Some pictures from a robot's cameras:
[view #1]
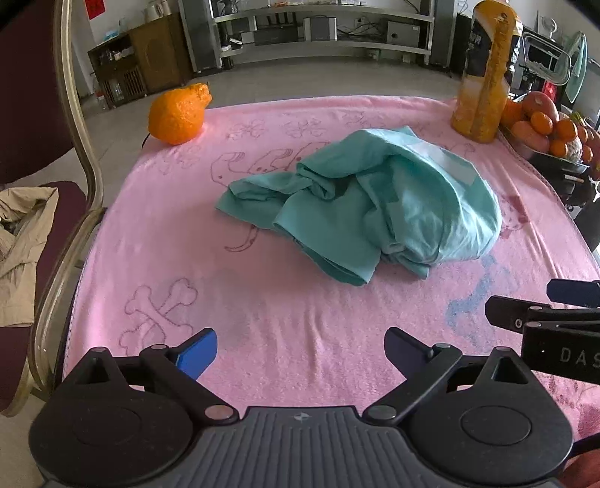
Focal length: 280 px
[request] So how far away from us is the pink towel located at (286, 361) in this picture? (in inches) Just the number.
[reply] 8.2
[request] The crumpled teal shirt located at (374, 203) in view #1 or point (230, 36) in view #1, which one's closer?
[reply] crumpled teal shirt located at (374, 203) in view #1
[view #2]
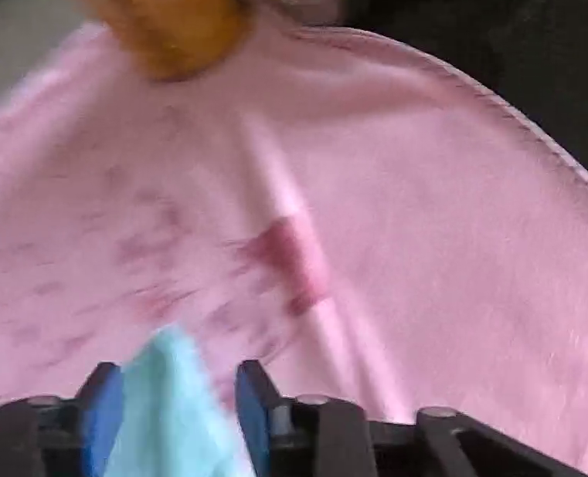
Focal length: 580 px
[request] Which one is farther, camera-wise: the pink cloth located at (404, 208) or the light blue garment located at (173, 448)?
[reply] pink cloth
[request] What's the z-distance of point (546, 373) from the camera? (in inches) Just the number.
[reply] 7.4
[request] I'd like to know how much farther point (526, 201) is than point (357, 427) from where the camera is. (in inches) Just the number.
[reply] 5.2
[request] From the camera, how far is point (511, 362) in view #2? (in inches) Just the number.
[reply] 7.7
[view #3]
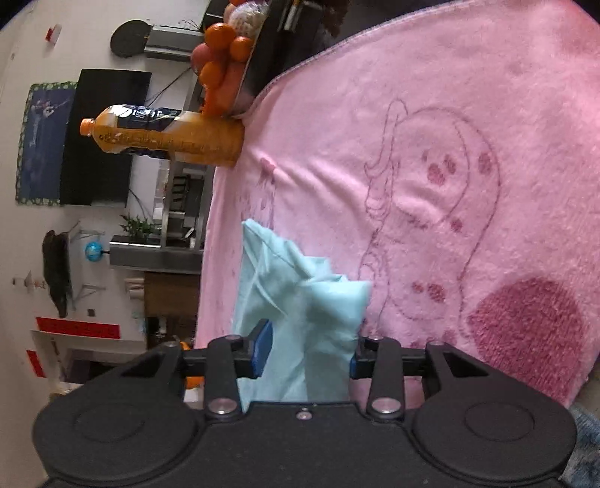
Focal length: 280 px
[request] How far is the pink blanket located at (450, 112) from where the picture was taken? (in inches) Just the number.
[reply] 4.1
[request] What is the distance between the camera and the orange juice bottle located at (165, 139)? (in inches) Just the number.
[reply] 14.3
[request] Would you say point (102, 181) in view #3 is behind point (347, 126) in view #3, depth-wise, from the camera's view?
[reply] yep
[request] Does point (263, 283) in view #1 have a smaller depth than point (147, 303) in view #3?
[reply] yep
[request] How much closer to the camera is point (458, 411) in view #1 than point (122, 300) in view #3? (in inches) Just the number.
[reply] 88.4
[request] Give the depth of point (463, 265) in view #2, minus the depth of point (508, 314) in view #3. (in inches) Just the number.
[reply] 5.5
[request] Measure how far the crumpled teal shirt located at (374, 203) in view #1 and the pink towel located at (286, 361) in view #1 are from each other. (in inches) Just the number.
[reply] 5.9
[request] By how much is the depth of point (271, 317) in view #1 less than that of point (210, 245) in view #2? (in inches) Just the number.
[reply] 1.9
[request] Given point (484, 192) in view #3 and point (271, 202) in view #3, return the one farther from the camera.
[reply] point (271, 202) in view #3
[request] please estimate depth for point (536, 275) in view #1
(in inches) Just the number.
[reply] 9.2
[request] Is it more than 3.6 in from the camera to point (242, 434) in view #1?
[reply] nope
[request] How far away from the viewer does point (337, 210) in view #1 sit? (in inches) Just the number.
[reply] 9.9
